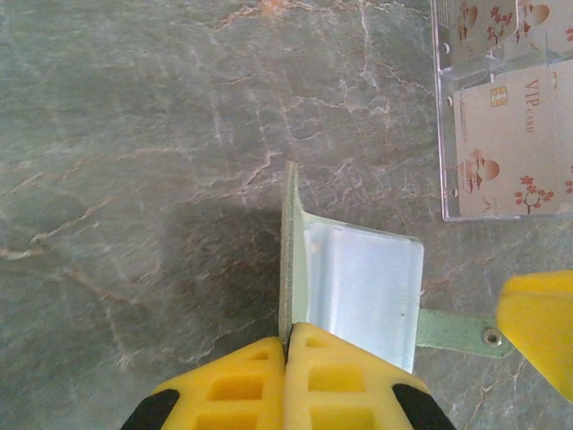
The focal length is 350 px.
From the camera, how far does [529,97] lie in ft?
0.689

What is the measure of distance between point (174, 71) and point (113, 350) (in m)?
0.107

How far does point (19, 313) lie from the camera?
0.109m

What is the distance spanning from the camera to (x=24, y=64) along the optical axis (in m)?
0.113

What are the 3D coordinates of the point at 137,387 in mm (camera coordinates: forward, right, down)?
(126, -52, 62)

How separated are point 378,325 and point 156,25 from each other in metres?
0.168

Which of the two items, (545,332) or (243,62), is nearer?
(545,332)

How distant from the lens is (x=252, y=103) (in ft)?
0.517

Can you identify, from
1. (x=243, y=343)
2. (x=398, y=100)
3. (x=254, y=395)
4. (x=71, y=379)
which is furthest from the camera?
(x=398, y=100)

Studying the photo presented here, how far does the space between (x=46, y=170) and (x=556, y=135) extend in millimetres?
258

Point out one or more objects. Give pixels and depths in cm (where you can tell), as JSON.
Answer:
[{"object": "greyish-mauve glossy credit cards", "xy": [506, 143], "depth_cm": 21.7}, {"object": "pale blue-white plastic sleeves", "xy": [358, 278], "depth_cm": 17.2}, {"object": "clear plastic case", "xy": [445, 107]}]

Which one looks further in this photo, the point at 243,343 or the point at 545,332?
the point at 243,343

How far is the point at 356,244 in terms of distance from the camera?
17.3 centimetres

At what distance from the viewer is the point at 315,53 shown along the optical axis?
0.179 m

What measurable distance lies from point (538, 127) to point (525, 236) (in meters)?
0.121

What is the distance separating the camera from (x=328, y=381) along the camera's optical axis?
2.80 inches

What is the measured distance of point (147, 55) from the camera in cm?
13.4

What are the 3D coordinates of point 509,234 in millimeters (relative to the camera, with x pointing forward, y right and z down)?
(278, 181, 15)
